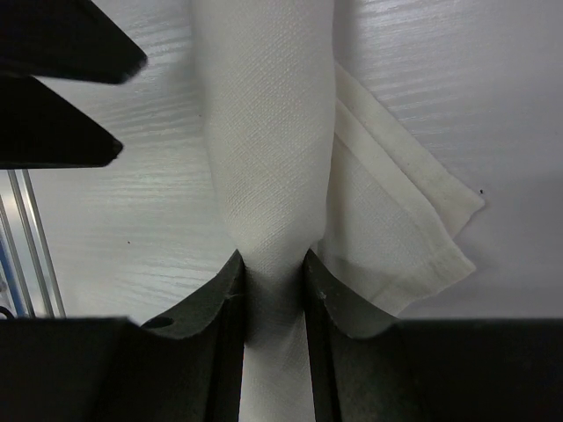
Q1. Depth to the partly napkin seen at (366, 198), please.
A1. Approximately 0.132 m

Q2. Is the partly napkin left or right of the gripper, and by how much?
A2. 0.035 m right

